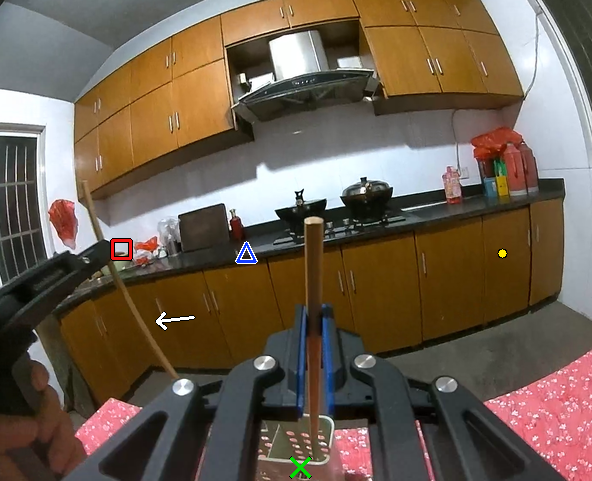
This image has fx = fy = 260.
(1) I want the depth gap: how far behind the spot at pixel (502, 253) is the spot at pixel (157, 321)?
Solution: 36 cm
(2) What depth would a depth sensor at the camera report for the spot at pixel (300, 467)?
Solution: 17 cm
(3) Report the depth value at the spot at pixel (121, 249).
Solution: 214 cm
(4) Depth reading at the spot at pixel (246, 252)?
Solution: 142 cm
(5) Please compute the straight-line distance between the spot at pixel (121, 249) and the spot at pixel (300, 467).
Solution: 260 cm
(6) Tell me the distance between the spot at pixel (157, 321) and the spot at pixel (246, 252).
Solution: 81 cm
